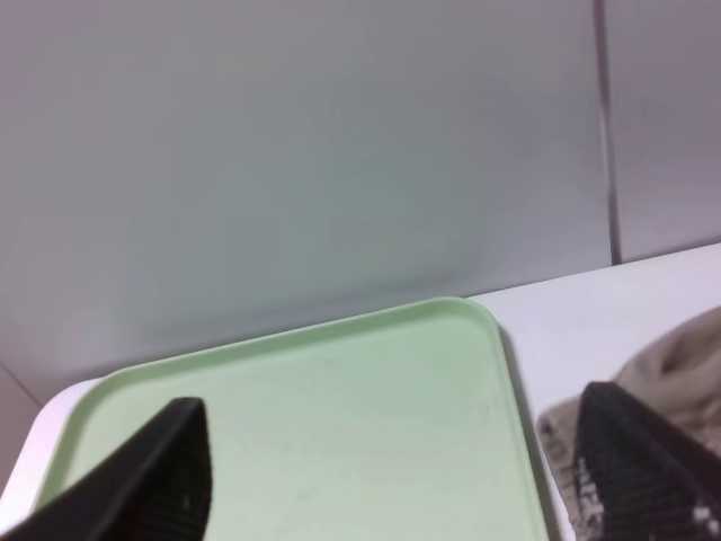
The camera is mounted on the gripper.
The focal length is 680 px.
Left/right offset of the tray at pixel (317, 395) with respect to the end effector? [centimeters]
3.0 centimeters left.
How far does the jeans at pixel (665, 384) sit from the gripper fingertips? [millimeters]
Distance is 253 millimeters.
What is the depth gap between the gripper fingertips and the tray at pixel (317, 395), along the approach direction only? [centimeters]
22.4 centimeters in the pointing direction.
